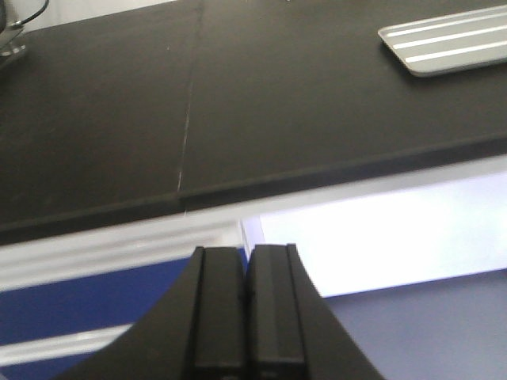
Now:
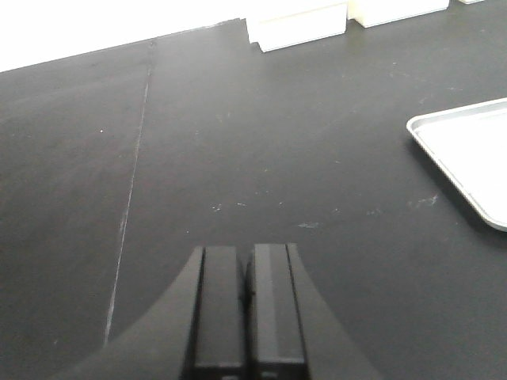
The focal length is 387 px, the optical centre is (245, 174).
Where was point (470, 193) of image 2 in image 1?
[405, 62]
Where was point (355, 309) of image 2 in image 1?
[325, 110]
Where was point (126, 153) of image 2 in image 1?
[187, 58]
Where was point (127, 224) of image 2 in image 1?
[192, 88]
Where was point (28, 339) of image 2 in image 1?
[140, 131]
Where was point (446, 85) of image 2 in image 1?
[413, 14]
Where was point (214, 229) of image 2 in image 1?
[246, 87]
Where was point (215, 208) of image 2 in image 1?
[247, 79]
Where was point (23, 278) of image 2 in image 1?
[131, 111]
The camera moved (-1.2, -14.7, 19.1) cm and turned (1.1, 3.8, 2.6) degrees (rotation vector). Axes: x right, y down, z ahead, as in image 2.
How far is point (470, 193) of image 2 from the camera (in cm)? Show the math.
Same point in image 1: (405, 62)
Lens distortion: small
Without the rotation = (405, 62) rotated by (-1.1, -3.8, -2.6) degrees = (370, 66)
Parallax in y = 66 - 193 = -127 px
Pixels from centre = 66 - 174 = -108 px
Depth = (focal length * move down - pixels from centre * move ahead) / parallax = (387 * (-14.7) - (-108) * 19.1) / (-127) = (-5688.9 - (-2062.8)) / (-127) = -3626.1 / (-127) = 28.6 cm
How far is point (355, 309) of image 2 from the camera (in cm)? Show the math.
Same point in image 1: (325, 110)
Lens distortion: small
Without the rotation = (325, 110) rotated by (-1.1, -3.8, -2.6) degrees = (296, 115)
Parallax in y = 115 - 309 = -194 px
Pixels from centre = 115 - 174 = -59 px
Depth = (focal length * move down - pixels from centre * move ahead) / parallax = (387 * (-14.7) - (-59) * 19.1) / (-194) = (-5688.9 - (-1126.9)) / (-194) = -4562 / (-194) = 23.5 cm
